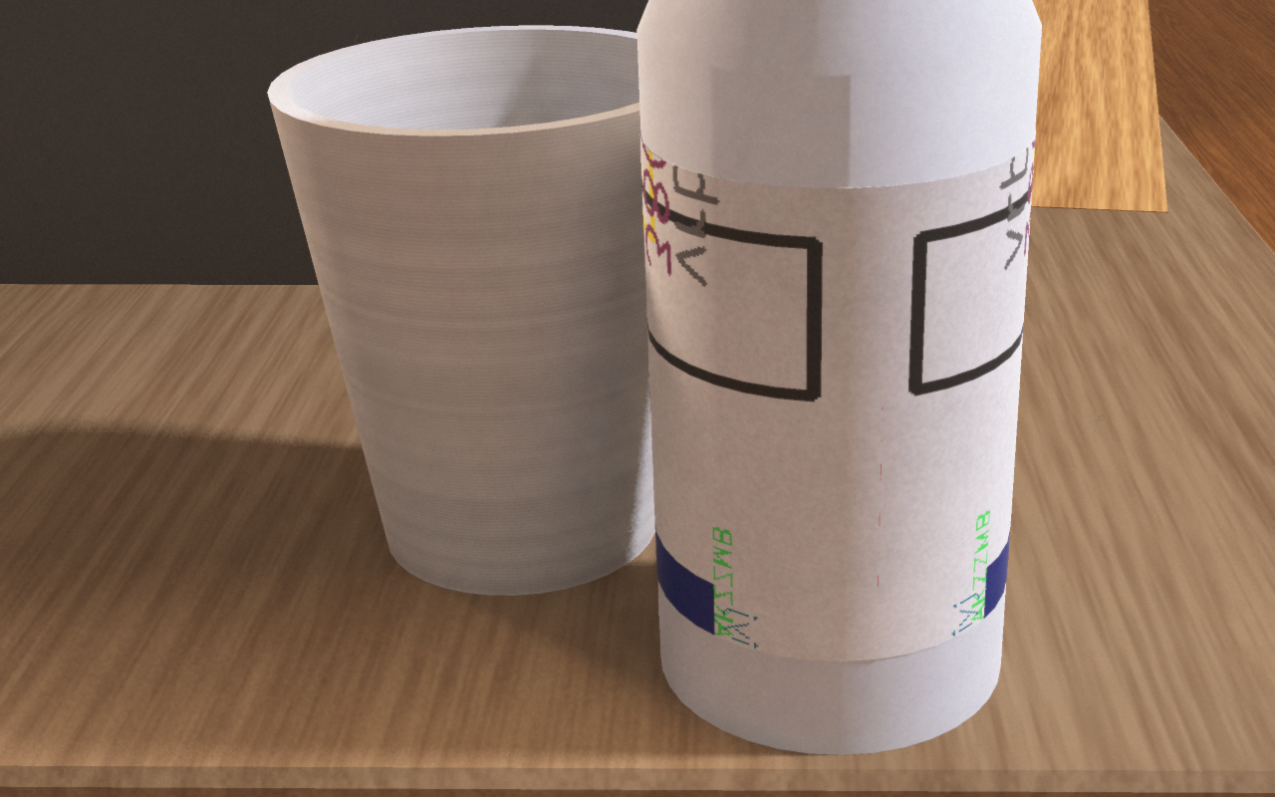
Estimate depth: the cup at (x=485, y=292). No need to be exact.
24 cm

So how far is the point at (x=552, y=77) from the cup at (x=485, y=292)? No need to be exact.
6 cm

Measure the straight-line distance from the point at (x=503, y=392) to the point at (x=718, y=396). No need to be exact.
5 cm

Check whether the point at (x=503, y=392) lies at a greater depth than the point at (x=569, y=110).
no

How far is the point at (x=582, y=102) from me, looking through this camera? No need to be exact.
28 cm

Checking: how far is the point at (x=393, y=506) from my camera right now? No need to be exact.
27 cm

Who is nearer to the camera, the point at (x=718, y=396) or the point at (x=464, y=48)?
the point at (x=718, y=396)

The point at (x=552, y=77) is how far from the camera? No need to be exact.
28 cm

